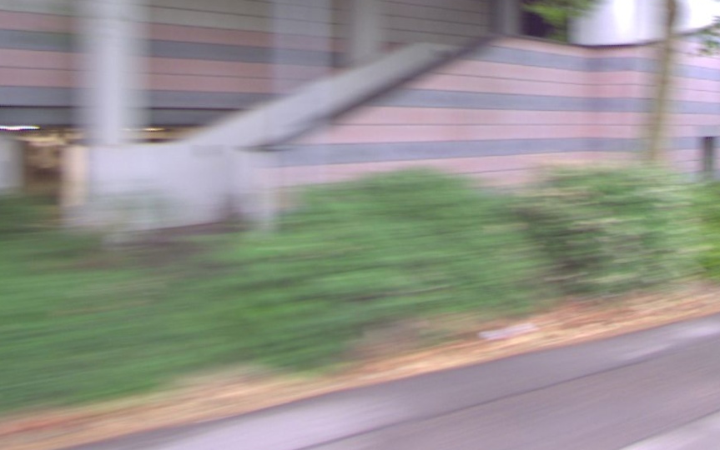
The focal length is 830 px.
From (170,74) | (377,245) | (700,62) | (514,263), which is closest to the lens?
(377,245)

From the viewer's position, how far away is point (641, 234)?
6.57 meters

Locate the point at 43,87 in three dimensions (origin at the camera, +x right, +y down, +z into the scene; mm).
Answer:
(-4478, -1895, 11981)

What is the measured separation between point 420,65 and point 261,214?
7928mm

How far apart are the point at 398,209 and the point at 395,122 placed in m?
5.84

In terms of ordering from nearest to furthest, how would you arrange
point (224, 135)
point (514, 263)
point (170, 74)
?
point (514, 263), point (224, 135), point (170, 74)

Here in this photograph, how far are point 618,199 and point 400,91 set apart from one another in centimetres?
575

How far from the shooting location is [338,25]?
1484 cm

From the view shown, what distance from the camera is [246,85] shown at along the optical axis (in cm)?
1388

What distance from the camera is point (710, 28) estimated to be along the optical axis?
17.8m

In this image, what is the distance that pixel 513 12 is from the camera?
17.1 metres

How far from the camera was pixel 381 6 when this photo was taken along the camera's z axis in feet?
50.4

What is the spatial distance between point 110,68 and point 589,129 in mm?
9100

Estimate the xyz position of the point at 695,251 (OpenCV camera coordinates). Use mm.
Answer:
(2782, 212, 6742)

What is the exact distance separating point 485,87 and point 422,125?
169 centimetres

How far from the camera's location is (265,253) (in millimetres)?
4702

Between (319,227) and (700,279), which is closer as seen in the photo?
(319,227)

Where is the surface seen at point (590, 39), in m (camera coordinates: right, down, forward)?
(4.55, -3.52, 15.86)

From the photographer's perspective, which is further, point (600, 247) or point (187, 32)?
point (187, 32)

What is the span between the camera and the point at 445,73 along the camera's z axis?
41.0 feet

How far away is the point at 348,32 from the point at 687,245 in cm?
837

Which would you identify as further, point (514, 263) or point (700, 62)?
point (700, 62)

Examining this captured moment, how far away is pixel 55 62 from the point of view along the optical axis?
12.0 metres
